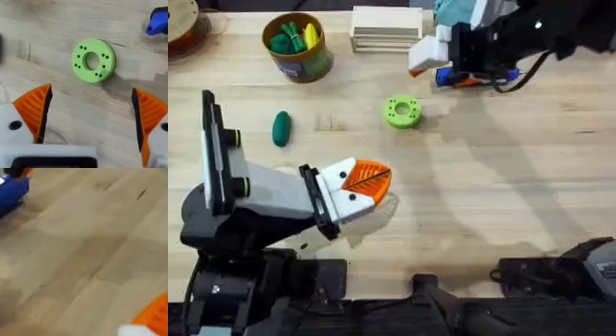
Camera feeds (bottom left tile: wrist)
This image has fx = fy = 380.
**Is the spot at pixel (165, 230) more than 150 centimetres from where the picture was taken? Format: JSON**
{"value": false}

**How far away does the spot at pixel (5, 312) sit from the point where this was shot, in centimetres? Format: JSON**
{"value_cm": 39.5}

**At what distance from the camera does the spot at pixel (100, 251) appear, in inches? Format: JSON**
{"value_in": 20.4}

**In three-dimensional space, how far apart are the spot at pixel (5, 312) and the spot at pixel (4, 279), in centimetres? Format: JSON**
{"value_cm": 5.7}

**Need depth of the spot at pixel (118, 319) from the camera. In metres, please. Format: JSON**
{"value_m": 0.407}

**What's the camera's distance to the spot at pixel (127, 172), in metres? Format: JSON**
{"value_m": 0.765}

